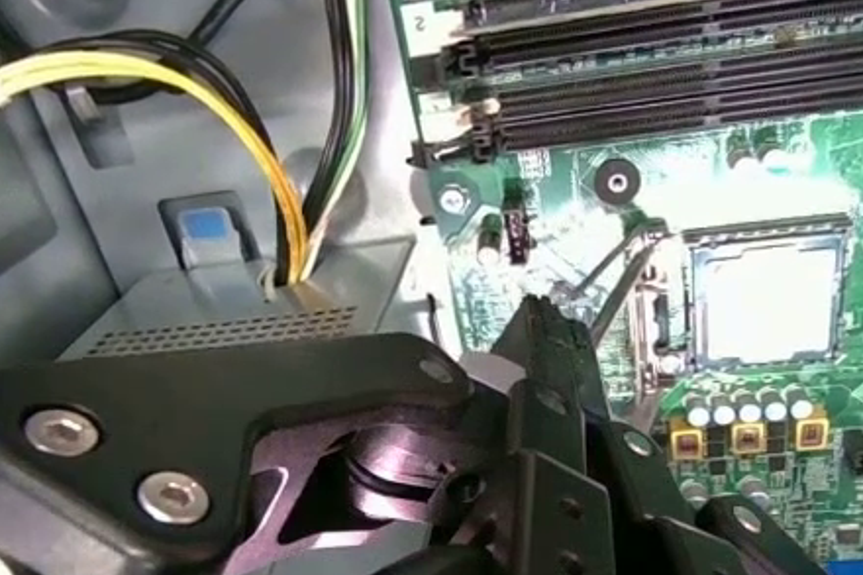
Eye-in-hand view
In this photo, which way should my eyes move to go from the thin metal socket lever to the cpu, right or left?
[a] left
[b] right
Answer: b
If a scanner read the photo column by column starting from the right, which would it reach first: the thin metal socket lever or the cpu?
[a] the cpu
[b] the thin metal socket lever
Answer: a
